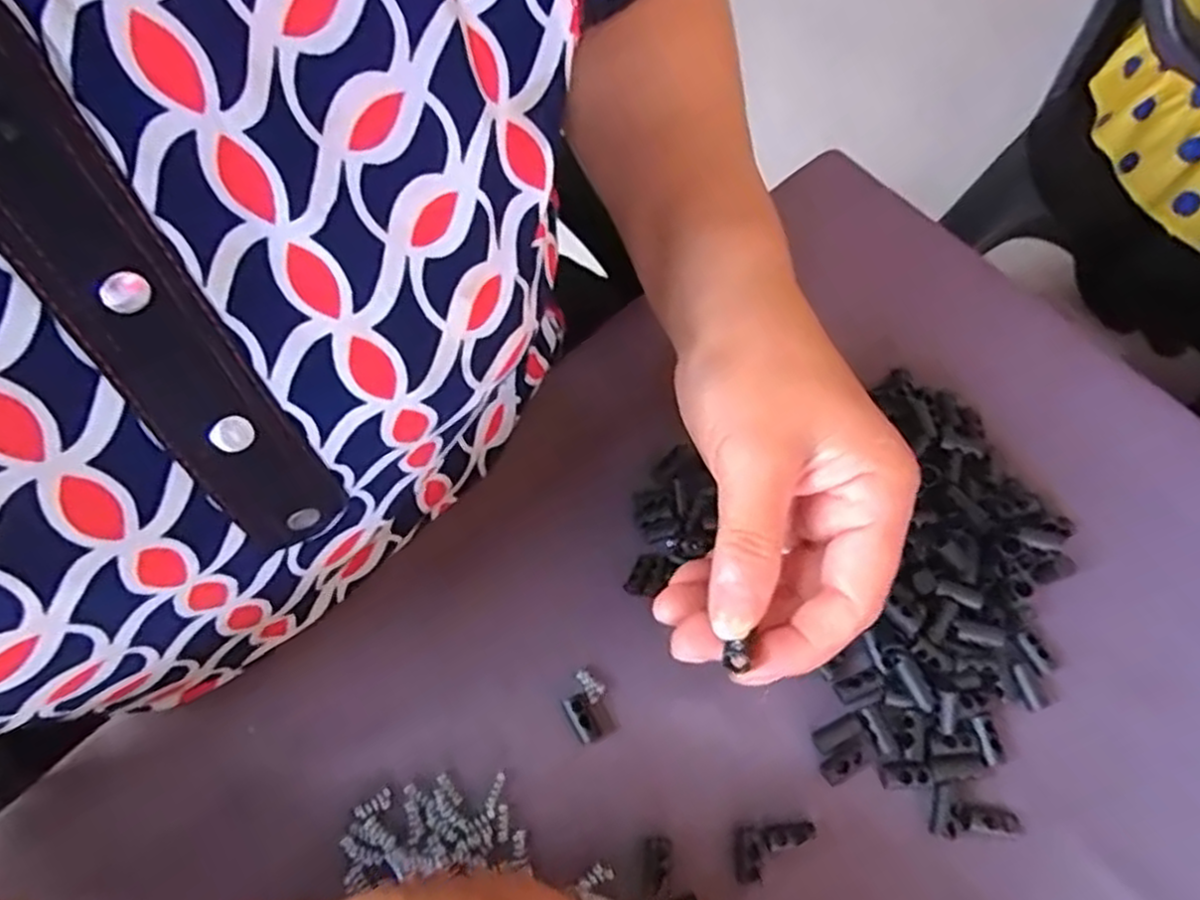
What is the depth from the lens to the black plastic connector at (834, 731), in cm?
28.8
